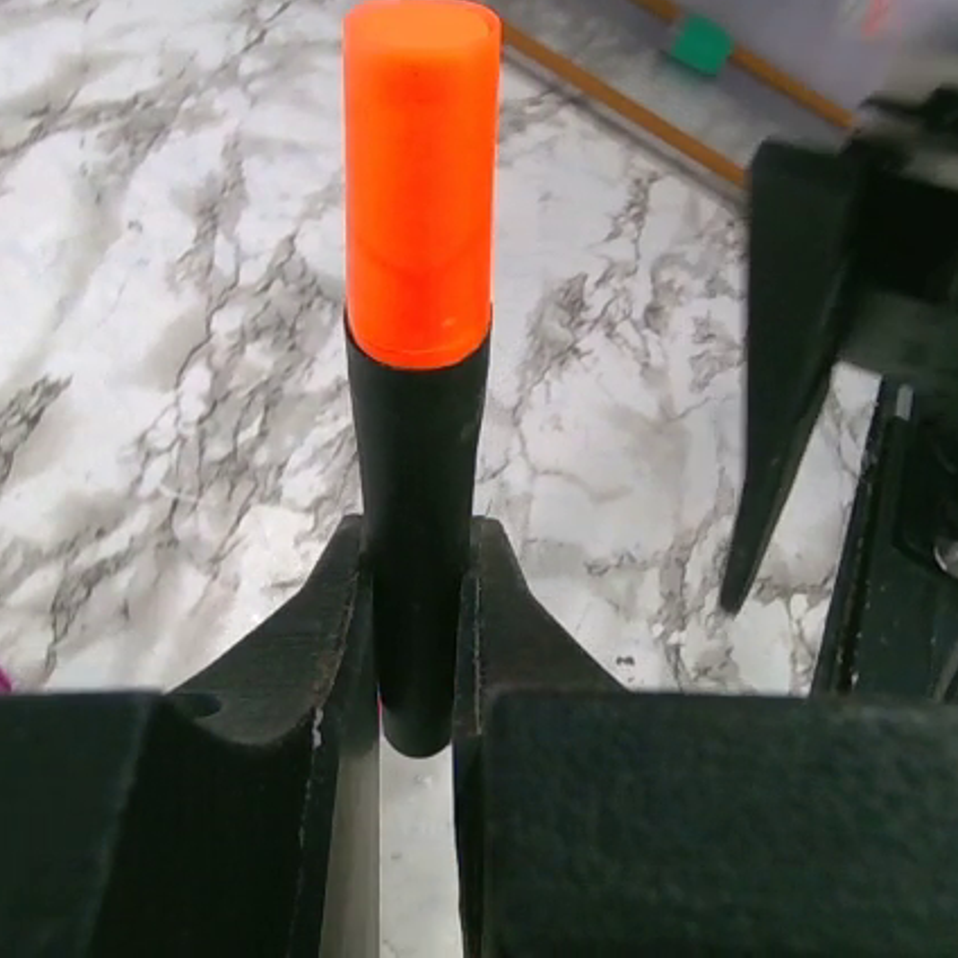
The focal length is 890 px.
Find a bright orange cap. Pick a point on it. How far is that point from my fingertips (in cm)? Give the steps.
Where the fingertips would meet: pixel (430, 539), depth ≈ 14.9 cm
Bright orange cap: pixel (421, 55), depth ≈ 7.9 cm
Ahead = object depth − fingertip depth = 7.9 − 14.9 = -7.0 cm
Right of the fingertips ≈ 0.2 cm
Down from the fingertips ≈ -5.2 cm
Distance = √(ahead² + right² + down²) = √((-7.0)² + 0.2² + (-5.2)²) = 8.7 cm
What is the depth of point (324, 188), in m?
0.52
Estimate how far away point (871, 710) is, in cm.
3.4
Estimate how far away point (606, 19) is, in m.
0.74
